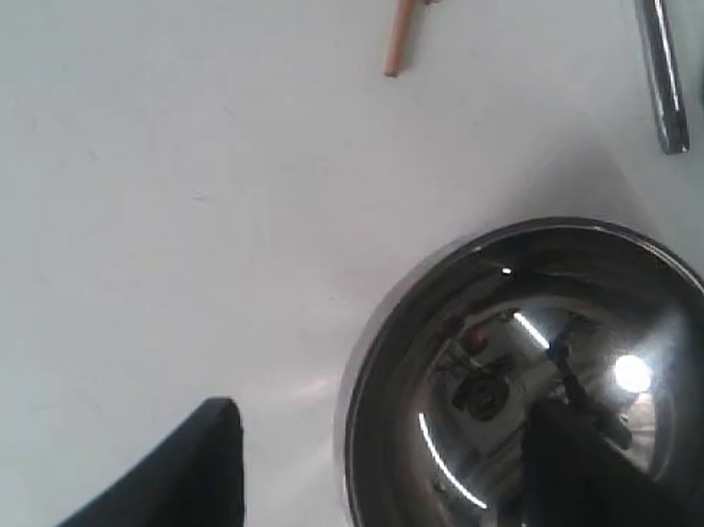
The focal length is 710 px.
> Checking: how far is the spot at pixel column 498, row 191 from my camera right now?
24.4 cm.
> Checking: how far is the spot at pixel column 548, row 521 from my camera right now?
10.4 cm.
> Checking: how far is the spot at pixel column 188, row 322 from my camera right now?
22.1 cm.
